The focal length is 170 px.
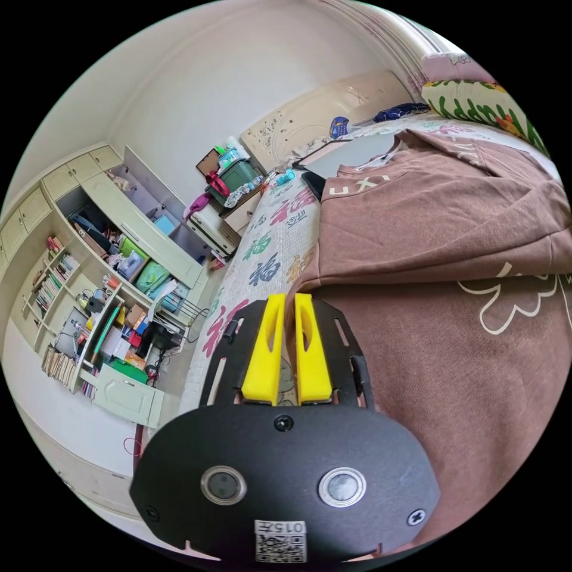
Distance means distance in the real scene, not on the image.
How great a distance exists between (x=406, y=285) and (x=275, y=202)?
0.72 meters

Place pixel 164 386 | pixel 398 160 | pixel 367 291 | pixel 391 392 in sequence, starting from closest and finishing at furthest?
pixel 391 392
pixel 367 291
pixel 398 160
pixel 164 386

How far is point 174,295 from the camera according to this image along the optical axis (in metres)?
1.88

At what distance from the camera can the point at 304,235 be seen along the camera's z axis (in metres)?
0.33

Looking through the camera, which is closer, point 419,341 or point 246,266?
point 419,341

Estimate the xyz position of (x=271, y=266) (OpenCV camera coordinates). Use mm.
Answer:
(-34, -53, 344)

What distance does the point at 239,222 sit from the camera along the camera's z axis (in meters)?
1.68

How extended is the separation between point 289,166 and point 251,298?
149.5 cm

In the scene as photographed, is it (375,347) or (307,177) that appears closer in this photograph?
(375,347)

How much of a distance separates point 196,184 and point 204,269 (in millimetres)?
1276

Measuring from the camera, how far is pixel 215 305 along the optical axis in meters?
0.39

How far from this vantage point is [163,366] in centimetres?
164.3

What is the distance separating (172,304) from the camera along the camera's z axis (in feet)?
6.00

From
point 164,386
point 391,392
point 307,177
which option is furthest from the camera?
point 164,386

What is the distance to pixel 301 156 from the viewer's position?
49.46 inches

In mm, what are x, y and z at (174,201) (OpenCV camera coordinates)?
(-1707, -1358, 1965)

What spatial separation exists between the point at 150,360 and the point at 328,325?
99.14 inches

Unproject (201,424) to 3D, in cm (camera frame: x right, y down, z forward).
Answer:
(-3.0, 4.6, 4.2)

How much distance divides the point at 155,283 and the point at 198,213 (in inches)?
39.91

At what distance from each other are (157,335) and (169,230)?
5.230 feet

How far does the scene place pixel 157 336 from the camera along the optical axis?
59.42 inches

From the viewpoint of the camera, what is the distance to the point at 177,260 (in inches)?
79.01

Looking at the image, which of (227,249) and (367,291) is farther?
(227,249)
